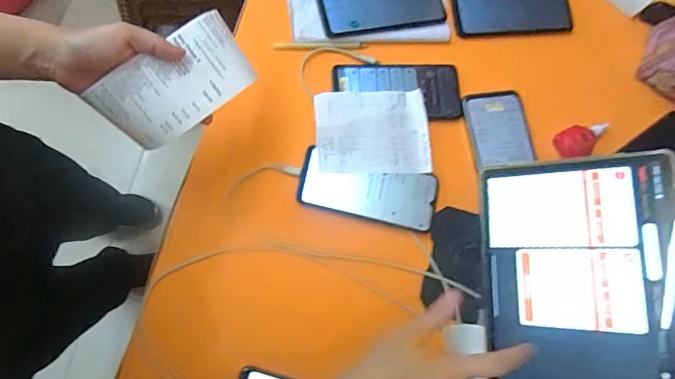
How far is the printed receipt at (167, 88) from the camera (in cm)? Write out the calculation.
Opposite edges: (101, 116), (230, 30)
Real span across the view ≈ 14.7 cm
Apparent span = √((230 − 101)² + (116 − 30)²) = 155 px
Focal length ≈ 460 px
Distance from the camera = focal length × real span ÷ apparent span = 460 × 14.7 ÷ 155 = 43.6 cm
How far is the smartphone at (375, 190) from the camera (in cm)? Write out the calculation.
Opposite edges: (300, 174), (435, 206)
Real span across the view ≈ 16.8 cm
Apparent span = √((435 − 300)² + (206 − 174)²) = 139 px
Distance from the camera = focal length × real span ÷ apparent span = 460 × 16.8 ÷ 139 = 55.6 cm
